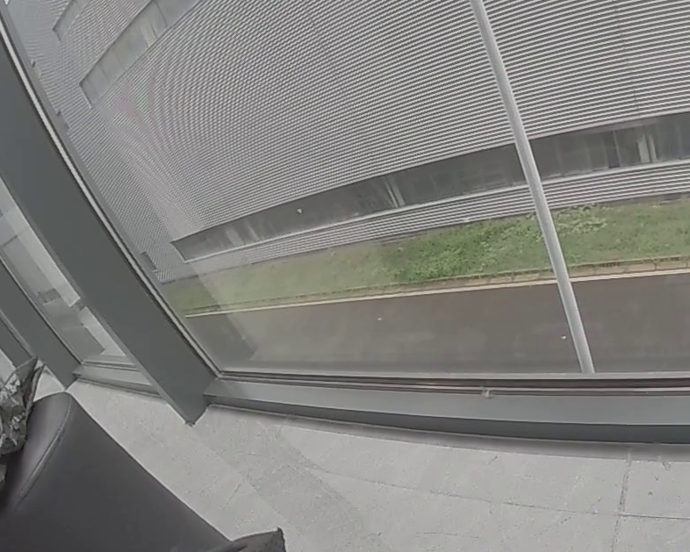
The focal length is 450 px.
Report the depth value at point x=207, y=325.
1.224 meters
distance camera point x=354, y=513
0.751 meters
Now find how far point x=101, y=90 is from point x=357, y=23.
0.637 meters
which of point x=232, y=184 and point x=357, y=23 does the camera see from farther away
point x=232, y=184
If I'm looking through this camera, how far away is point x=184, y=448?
1.227 meters
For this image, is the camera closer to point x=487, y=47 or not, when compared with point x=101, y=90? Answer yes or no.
yes
